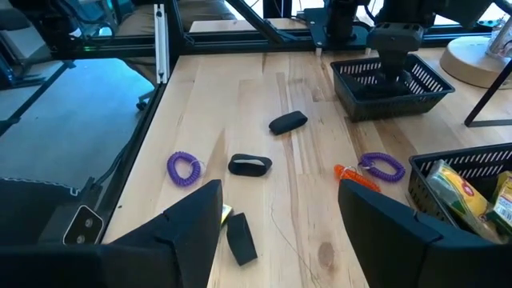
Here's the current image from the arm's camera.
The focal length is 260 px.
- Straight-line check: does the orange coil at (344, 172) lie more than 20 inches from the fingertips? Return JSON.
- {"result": false}
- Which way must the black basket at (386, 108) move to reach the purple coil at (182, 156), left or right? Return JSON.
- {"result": "left"}
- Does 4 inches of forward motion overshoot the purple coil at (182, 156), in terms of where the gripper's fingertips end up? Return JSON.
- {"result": false}
